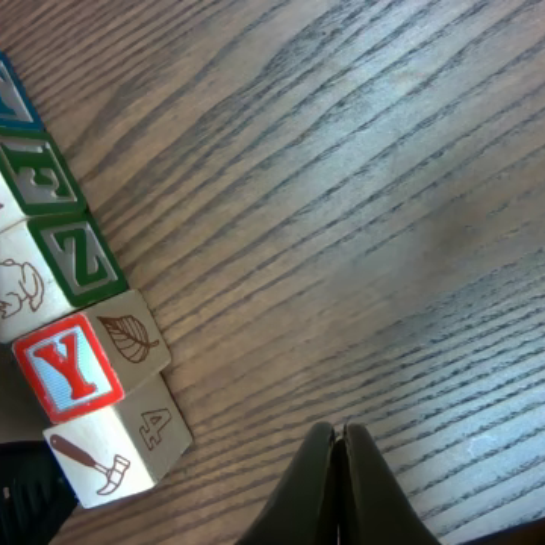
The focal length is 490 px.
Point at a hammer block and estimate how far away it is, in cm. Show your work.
Position in the image: (120, 445)
Edge pixels: (104, 409), (144, 490)
Apparent span = sqrt((144 - 104)^2 + (490 - 409)^2) = 90 px
True span ≈ 2.9 cm
Distance = focal length * true span / apparent span = 490 * 2.9 / 90 = 15.8 cm
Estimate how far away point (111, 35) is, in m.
0.159
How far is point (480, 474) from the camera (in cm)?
16.8
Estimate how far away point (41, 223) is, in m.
0.149
